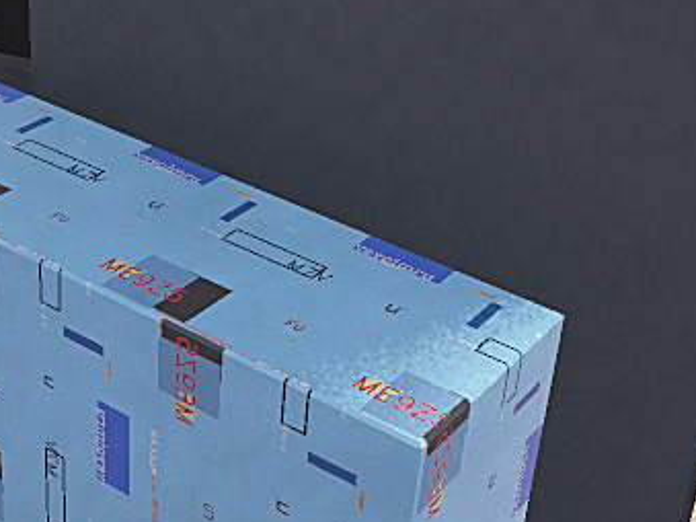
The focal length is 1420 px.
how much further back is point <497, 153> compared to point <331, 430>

~0.096 m

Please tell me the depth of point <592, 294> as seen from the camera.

~0.368 m

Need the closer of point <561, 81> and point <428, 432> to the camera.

Point <428, 432>

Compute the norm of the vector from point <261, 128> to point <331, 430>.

~0.133 m

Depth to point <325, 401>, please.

~0.259 m

